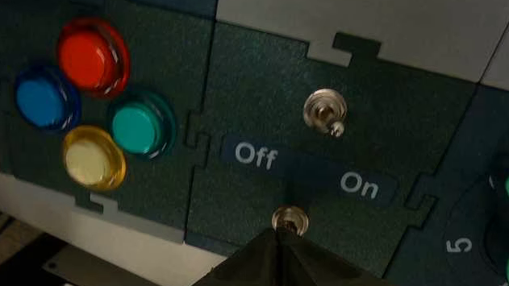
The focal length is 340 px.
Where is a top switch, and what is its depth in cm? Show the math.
Pixel: (93, 60)
Edges: (93, 18), (93, 95)
Apparent span = 95 - 18 = 77 px
Physical span ≈ 3.1 cm
Distance from the camera = focal length × physical span / apparent span = 340 × 3.1 / 77 = 13.7 cm
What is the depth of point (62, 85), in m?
0.153
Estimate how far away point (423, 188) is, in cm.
14.1
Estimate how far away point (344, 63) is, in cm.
12.9
